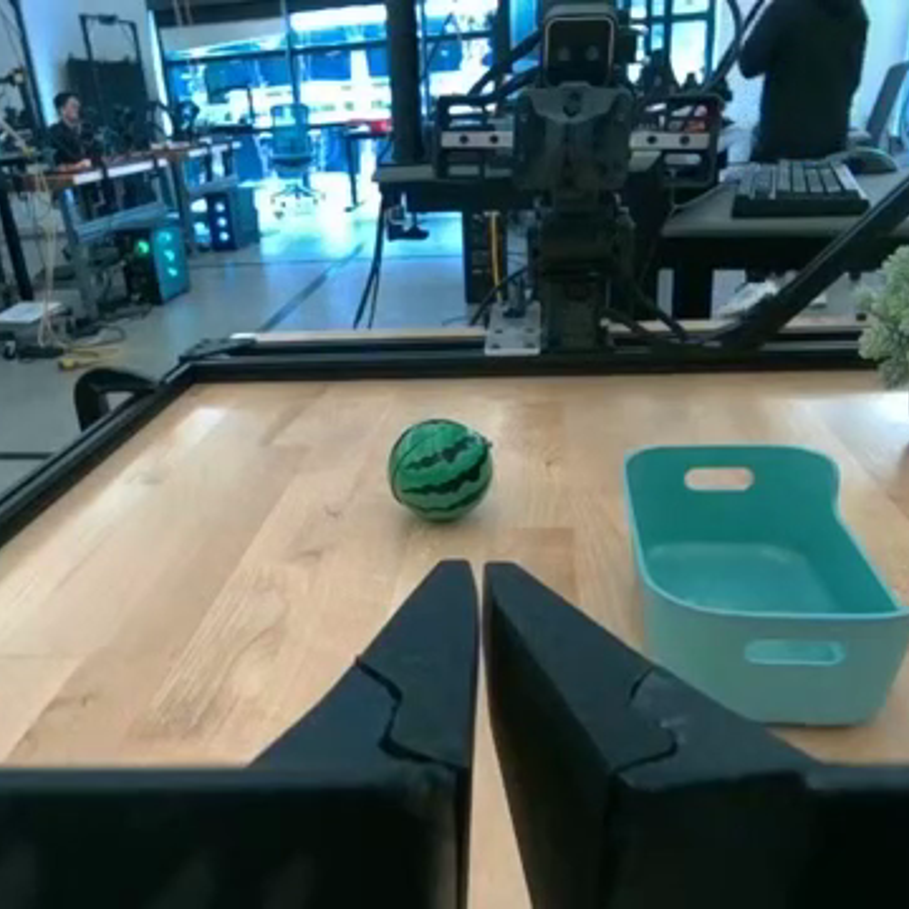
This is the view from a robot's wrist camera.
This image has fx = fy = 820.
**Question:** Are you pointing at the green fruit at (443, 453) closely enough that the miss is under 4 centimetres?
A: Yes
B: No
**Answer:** B

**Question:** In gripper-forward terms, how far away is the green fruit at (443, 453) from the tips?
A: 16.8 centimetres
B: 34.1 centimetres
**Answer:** B

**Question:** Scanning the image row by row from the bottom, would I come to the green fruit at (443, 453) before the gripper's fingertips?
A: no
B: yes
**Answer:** A

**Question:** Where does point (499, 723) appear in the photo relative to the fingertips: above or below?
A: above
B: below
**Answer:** B

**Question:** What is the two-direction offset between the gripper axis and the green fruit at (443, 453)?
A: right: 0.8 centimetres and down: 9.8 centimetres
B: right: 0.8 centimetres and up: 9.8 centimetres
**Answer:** A

